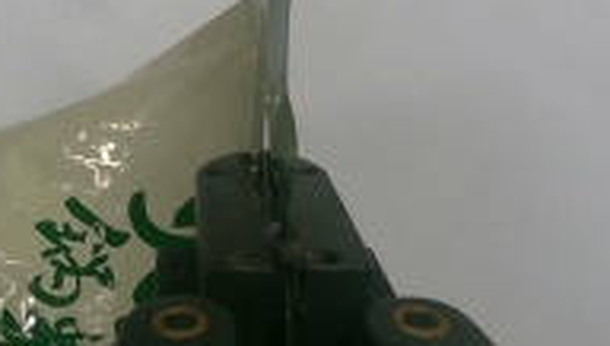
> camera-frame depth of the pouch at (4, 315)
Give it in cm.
approx. 17.4 centimeters
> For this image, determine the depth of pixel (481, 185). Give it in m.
approx. 0.209 meters
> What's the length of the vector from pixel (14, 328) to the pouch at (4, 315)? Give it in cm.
approx. 0.4 centimeters
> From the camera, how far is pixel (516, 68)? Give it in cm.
approx. 22.9 centimeters
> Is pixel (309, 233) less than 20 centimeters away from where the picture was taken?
yes
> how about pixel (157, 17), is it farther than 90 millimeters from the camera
yes
